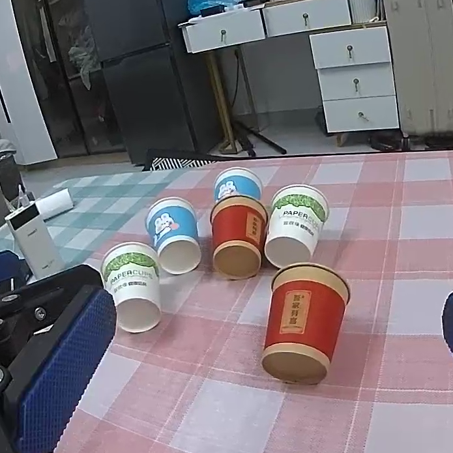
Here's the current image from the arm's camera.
### Was the camera aimed too far right to have the red cup seen at (309, 294) centred?
A. yes B. no
B

### If a sheet were pulled sideways across the picture so it covered the red cup seen at (309, 294) before the green-print white cup seen at (131, 264), which side would it come from, right or left?
A. right B. left
A

### Suppose the image is mirrored across its horizontal midline. Is the green-print white cup seen at (131, 264) then left or right of centre?
A. left B. right
A

